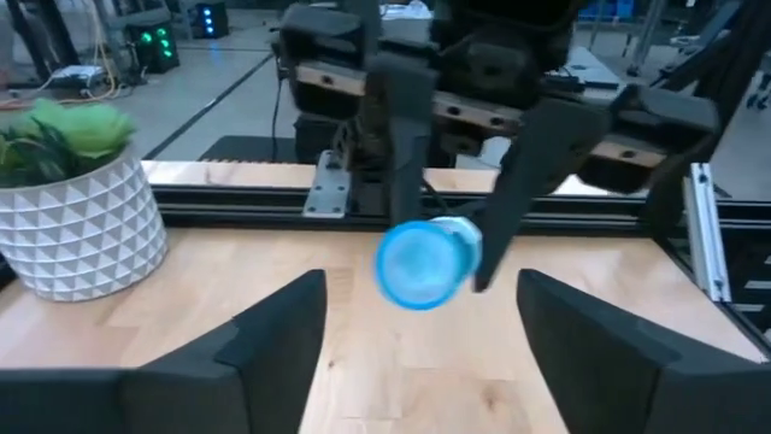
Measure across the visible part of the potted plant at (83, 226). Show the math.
Physical size ≈ 18.0 cm
Endpoints: (83, 106), (83, 299)
Size in pixels = 299 − 106 = 193 px
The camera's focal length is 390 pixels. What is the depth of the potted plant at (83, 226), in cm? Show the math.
Distance = focal length × physical size / size in pixels = 390 × 18.0 / 193 = 36.4 cm
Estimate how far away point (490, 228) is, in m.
0.147
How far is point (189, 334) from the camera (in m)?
0.345
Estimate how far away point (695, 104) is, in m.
0.151
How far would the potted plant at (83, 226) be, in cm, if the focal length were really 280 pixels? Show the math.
Distance = focal length × physical size / size in pixels = 280 × 18.0 / 193 = 26.1 cm
